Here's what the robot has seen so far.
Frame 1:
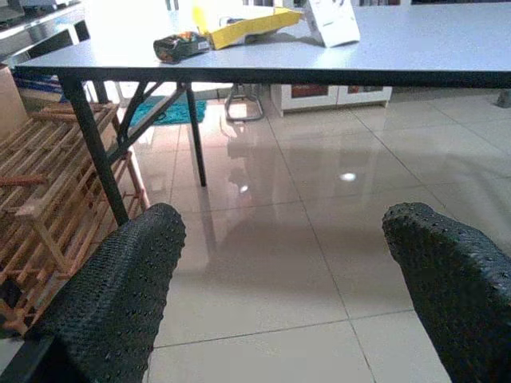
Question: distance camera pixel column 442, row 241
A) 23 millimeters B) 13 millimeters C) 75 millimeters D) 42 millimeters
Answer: C

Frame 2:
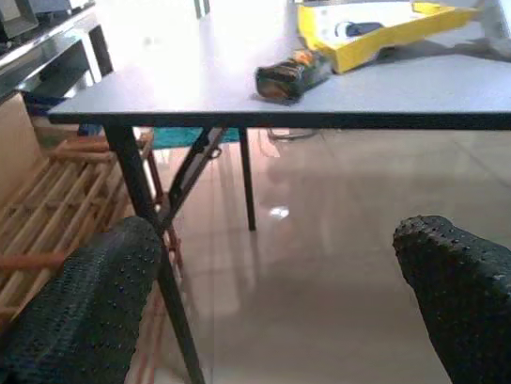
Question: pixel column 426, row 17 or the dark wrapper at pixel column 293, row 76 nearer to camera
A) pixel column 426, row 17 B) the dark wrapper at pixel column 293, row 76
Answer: B

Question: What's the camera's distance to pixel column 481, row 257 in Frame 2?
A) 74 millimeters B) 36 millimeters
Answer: A

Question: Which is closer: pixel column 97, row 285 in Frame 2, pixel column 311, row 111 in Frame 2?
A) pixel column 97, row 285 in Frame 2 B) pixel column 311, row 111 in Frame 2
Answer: A

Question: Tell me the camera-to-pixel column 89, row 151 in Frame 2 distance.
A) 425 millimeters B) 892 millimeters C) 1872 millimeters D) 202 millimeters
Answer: B

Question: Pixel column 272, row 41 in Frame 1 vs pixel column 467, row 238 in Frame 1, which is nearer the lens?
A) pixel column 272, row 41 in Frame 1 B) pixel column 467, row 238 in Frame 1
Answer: B

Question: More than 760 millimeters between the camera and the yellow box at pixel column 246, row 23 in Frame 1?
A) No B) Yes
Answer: A

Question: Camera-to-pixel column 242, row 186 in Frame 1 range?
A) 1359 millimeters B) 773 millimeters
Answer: A

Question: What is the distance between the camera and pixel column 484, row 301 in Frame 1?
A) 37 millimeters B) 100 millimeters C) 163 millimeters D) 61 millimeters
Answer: D

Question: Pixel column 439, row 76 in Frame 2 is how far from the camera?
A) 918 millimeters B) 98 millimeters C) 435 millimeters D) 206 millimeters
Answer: C

